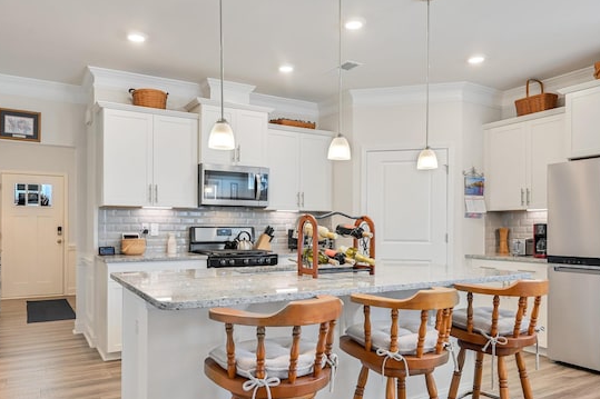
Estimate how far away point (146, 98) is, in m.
4.43
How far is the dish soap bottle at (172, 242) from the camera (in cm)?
480.9
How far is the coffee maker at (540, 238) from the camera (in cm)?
457.4
